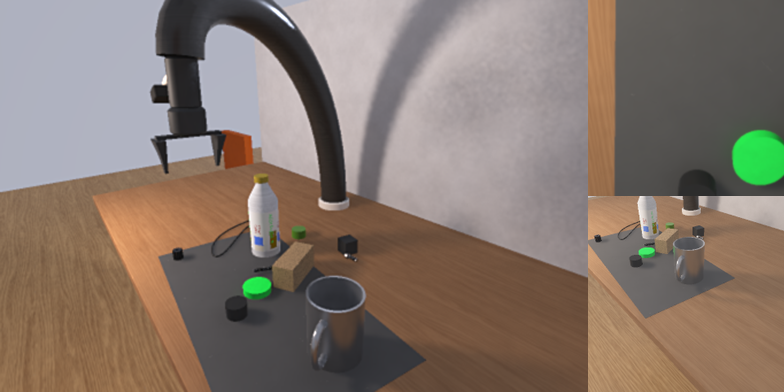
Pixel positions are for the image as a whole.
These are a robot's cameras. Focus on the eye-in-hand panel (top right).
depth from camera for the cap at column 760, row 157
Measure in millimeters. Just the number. 373
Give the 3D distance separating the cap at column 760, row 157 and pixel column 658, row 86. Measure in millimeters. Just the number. 113
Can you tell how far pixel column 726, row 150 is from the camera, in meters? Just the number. 0.386
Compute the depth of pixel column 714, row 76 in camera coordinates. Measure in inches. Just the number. 14.0
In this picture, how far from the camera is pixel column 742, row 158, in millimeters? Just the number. 374
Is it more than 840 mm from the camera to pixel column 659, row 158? no
